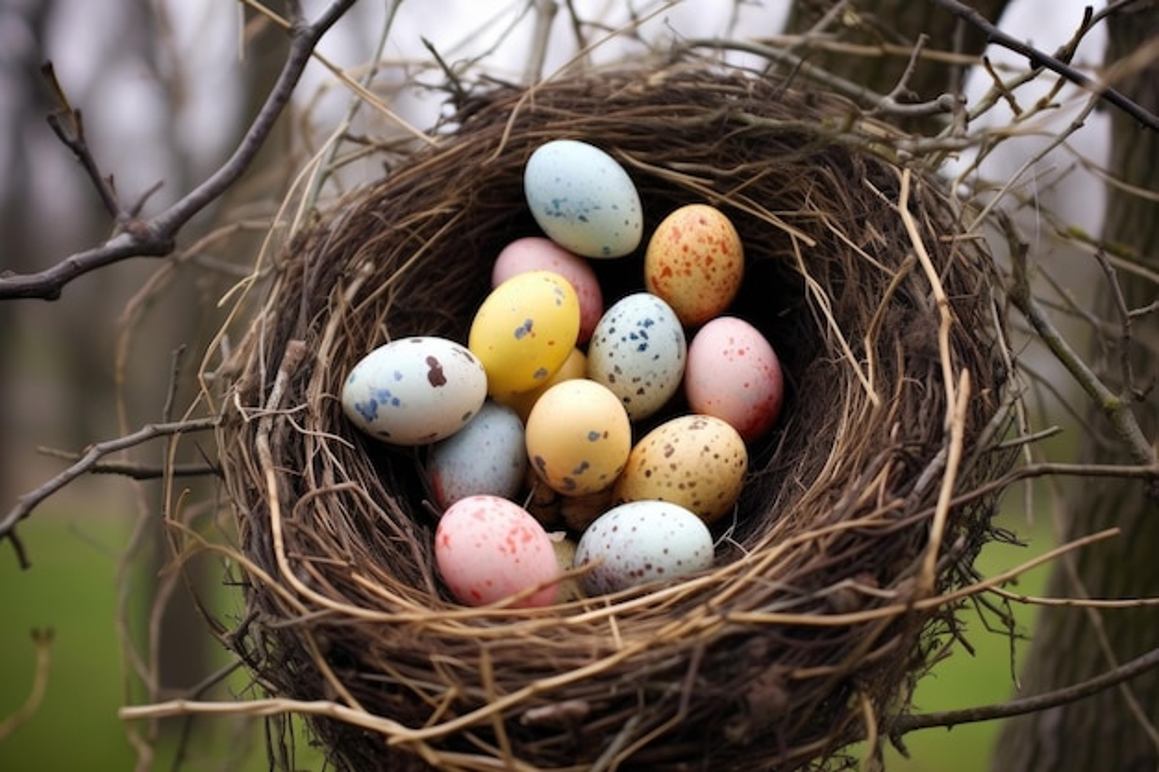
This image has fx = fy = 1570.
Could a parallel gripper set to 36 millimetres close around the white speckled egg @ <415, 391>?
yep

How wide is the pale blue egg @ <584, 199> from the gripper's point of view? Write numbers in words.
twenty-six millimetres

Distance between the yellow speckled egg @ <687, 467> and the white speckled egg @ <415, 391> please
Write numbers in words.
sixty-nine millimetres

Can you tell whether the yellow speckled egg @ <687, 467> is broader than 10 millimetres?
yep

